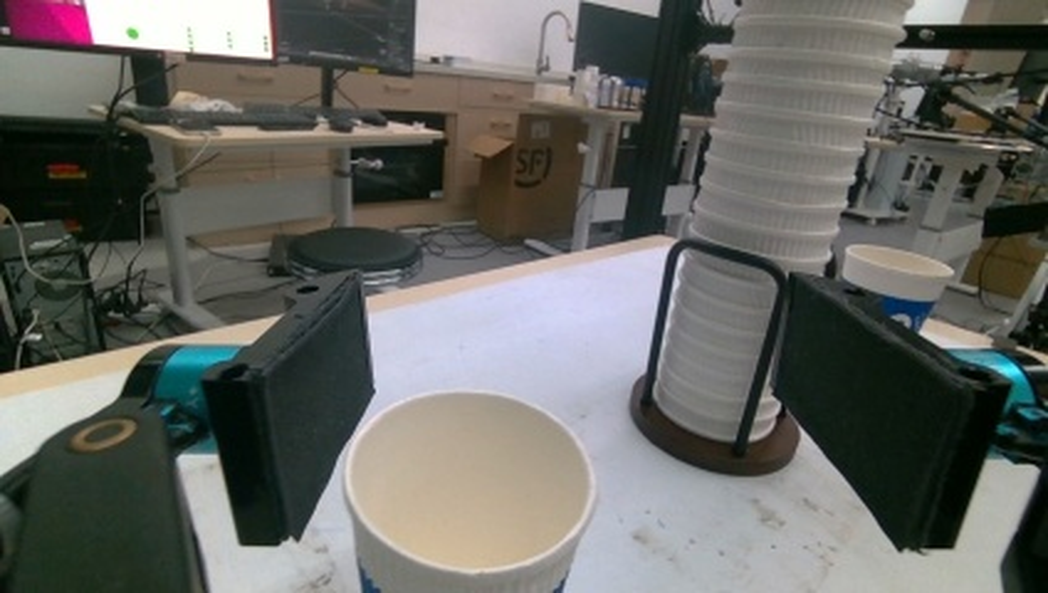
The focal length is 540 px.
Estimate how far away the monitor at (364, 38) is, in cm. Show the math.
True size: about 44.1 cm
Edges: (278, 38), (414, 38)
Apparent size = 414 - 278 = 136 px
Distance from the camera = focal length * true size / apparent size = 540 * 44.1 / 136 = 175.1 cm
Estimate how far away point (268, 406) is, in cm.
6.6
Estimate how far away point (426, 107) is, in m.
2.71
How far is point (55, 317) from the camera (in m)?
1.31
